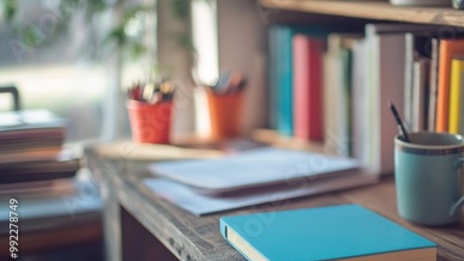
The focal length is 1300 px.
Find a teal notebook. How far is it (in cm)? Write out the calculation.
Location: (324, 243)
Edge pixels: (223, 236), (434, 248)
Size in pixels = sqrt((434 - 223)^2 + (248 - 236)^2) = 211 px
True size ≈ 23.1 cm
Distance from the camera = focal length * true size / size in pixels = 1300 * 23.1 / 211 = 142.3 cm
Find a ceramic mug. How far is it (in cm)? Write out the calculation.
Location: (434, 177)
Edge pixels: (431, 225), (438, 133)
Size in pixels = sqrt((438 - 431)^2 + (225 - 133)^2) = 92 px
True size ≈ 11.0 cm
Distance from the camera = focal length * true size / size in pixels = 1300 * 11.0 / 92 = 155.4 cm
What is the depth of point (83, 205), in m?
2.10
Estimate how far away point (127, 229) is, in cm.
188.0
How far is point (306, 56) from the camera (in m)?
2.01
